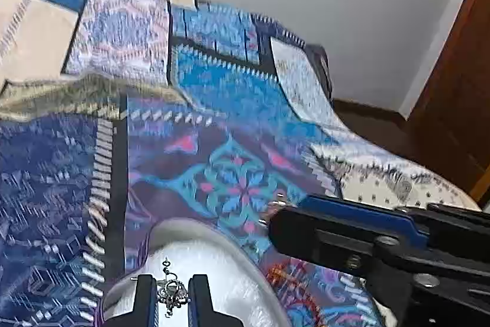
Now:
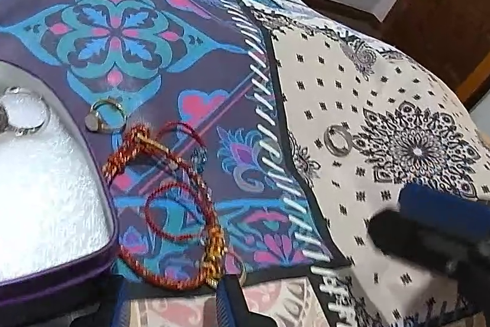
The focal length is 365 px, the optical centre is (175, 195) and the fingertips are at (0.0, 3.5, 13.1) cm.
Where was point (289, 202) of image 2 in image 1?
[360, 307]
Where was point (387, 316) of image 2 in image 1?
out of view
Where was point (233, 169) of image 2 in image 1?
[325, 287]
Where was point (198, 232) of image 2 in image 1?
out of view
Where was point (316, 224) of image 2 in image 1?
[377, 319]
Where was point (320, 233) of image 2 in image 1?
[380, 324]
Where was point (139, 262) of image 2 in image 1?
out of view
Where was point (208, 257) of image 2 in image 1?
out of view
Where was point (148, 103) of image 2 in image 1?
[272, 245]
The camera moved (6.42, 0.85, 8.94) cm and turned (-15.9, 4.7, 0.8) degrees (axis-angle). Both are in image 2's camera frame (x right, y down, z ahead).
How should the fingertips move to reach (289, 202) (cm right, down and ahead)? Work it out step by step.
Match in image 1: (360, 307)
Lens distortion: too large to triangulate
Depth by eye ≈ 18.2 cm
Right of the camera ≈ 5.9 cm
Down from the camera ≈ 0.4 cm
From the fingertips = (right, down, depth) - fingertips = (5.9, 0.4, 18.2) - (0.0, 3.5, 13.1) = (5.9, -3.1, 5.1) cm
Would the fingertips close on that exact spot? no
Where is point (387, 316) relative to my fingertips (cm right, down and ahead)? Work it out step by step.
Match in image 1: out of view, so can't triangulate
Depth by eye ≈ 16.4 cm
Right of the camera ≈ 11.5 cm
Down from the camera ≈ 6.5 cm
From the fingertips = (right, down, depth) - fingertips = (11.5, 6.5, 16.4) - (0.0, 3.5, 13.1) = (11.5, 3.0, 3.3) cm
Would the fingertips close on that exact spot? no
